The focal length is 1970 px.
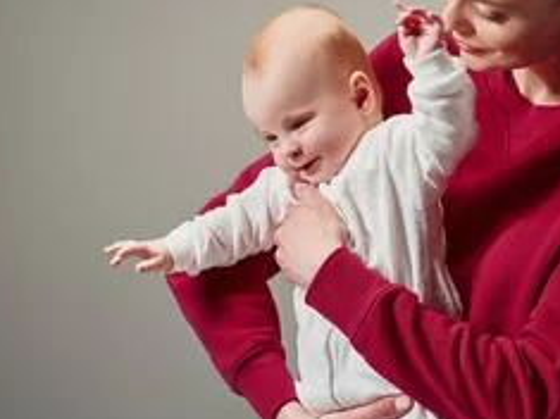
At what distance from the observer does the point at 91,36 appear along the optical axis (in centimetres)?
548

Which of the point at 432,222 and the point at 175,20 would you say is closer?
the point at 432,222

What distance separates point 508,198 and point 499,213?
0.08 feet

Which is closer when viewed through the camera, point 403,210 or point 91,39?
point 403,210

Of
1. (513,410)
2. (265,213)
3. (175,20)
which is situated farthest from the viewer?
(175,20)

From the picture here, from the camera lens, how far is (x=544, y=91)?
101 inches

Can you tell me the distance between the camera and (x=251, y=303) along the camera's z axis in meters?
2.88

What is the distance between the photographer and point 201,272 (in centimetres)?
287

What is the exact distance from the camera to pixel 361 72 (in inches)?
102

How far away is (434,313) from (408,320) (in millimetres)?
54

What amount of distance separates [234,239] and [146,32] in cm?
273

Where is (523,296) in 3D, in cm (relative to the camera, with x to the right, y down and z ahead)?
(30, 11, 241)

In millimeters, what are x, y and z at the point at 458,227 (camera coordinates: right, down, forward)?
(233, 23, 2554)

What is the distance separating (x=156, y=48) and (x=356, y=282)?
10.2 ft

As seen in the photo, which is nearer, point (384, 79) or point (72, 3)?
point (384, 79)

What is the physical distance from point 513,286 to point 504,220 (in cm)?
11

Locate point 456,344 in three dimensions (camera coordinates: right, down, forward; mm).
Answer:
(209, 160, 2324)

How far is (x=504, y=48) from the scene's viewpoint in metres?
2.44

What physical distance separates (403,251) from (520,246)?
15cm

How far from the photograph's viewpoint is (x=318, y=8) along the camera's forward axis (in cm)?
260

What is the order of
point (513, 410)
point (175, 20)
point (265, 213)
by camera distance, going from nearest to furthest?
point (513, 410) < point (265, 213) < point (175, 20)

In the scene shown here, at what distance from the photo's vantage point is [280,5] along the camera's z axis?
5.28 metres

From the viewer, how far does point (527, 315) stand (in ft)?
7.87
